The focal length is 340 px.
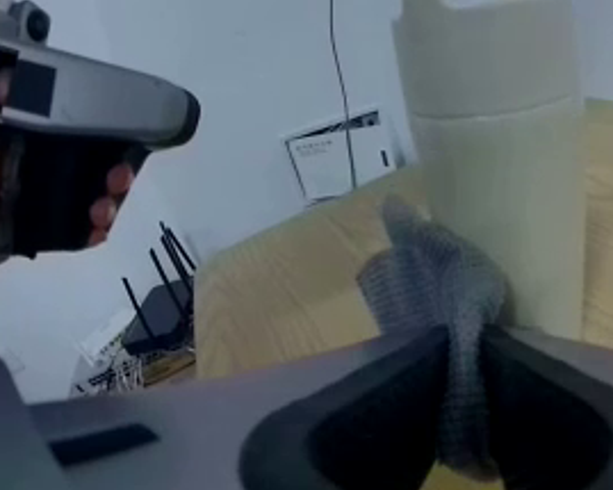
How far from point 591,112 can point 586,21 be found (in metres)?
0.152

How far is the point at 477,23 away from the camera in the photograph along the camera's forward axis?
2.36 inches

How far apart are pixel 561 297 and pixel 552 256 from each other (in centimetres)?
2.8

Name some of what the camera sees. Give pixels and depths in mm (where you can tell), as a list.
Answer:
- grey cloth [445, 299]
- container [491, 158]: 80 mm

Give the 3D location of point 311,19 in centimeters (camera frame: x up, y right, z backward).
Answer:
(59.9, -3.1, -84.3)

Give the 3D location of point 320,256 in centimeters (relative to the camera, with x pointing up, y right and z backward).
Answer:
(-1.0, 1.2, -32.6)

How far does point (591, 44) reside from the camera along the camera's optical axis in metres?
0.326

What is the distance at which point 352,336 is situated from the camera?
0.233 meters

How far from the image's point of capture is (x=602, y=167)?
0.243 metres

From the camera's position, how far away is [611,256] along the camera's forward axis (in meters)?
0.171

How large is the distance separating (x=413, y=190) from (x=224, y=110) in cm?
71.3

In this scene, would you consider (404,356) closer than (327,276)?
Yes

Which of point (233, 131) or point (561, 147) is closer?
point (561, 147)

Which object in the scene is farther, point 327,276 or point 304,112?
point 304,112

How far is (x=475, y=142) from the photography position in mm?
80

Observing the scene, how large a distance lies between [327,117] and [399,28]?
0.950 meters

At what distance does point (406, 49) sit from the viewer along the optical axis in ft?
0.257

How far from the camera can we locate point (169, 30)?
2.626 ft
